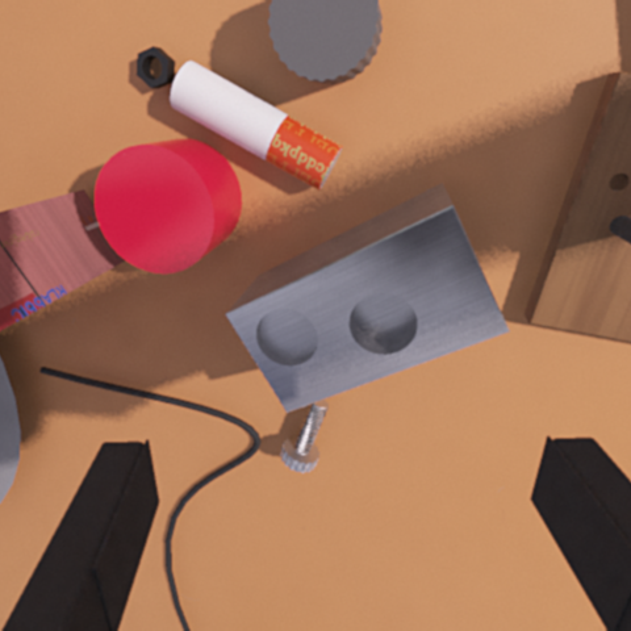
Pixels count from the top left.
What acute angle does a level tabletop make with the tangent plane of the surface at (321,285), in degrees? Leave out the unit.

0

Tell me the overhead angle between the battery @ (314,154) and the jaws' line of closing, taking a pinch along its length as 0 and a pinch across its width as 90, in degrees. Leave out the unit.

28

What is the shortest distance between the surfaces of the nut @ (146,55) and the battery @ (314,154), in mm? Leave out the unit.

6

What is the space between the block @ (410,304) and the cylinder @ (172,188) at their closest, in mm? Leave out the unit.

21

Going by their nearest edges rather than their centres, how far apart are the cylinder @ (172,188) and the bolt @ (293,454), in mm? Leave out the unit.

84

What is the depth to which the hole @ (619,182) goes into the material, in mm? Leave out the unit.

3

